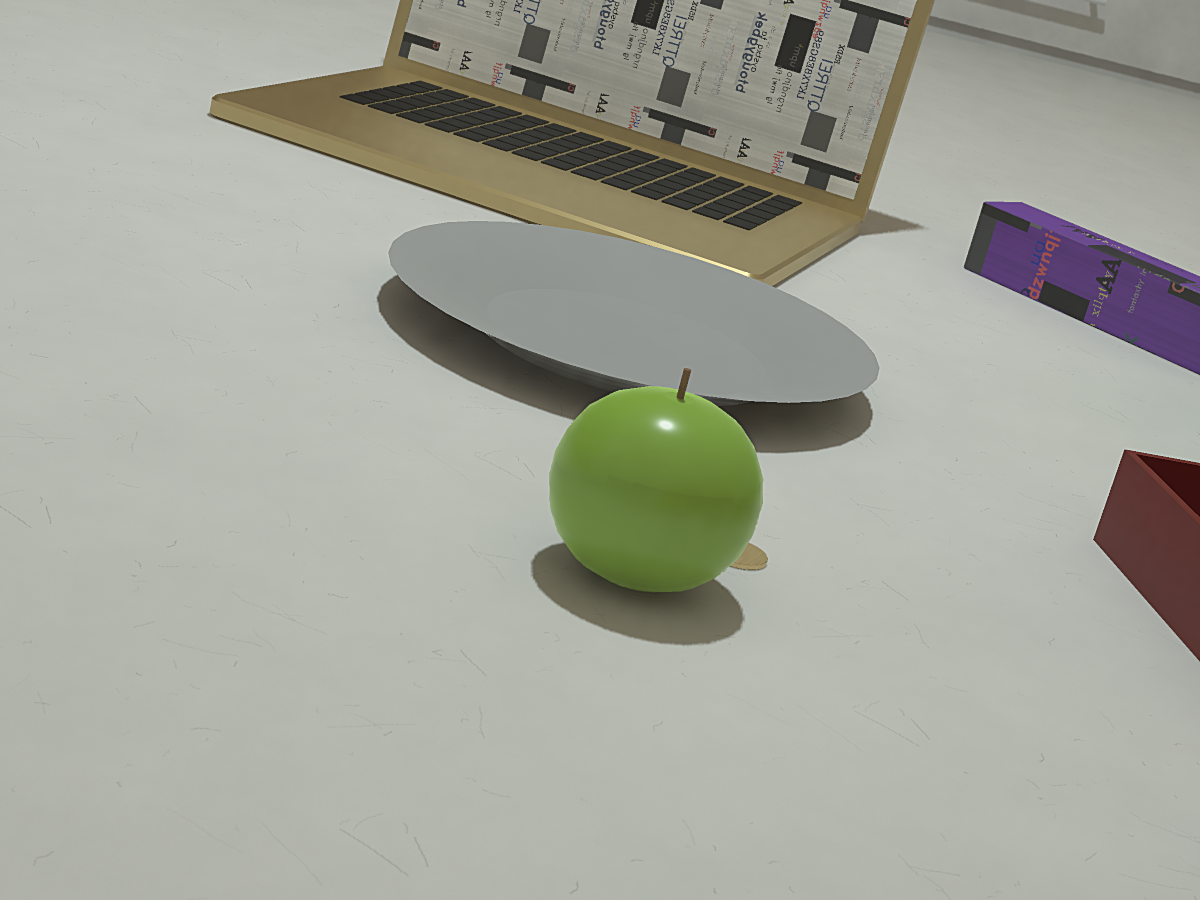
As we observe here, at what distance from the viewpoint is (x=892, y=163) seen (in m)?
1.537

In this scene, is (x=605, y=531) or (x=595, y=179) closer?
(x=605, y=531)

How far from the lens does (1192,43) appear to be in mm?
2329

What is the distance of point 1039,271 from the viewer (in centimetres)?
122.8

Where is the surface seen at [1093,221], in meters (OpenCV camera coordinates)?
(0.357, -0.165, 1.512)

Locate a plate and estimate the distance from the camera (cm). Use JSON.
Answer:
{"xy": [632, 313], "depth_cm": 99.0}

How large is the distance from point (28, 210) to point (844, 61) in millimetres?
543

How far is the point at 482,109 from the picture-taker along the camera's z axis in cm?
130.8

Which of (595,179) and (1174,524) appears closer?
(1174,524)

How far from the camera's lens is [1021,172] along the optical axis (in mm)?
1633

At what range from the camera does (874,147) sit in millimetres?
1270

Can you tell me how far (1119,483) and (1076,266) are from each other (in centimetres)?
39.3

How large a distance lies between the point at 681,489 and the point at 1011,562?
0.659 ft

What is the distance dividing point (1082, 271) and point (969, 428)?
0.936ft

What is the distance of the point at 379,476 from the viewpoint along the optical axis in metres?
0.737

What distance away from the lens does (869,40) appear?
4.146 feet

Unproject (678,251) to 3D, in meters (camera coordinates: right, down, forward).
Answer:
(0.041, -0.104, 1.092)

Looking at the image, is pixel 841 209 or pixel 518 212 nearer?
pixel 518 212
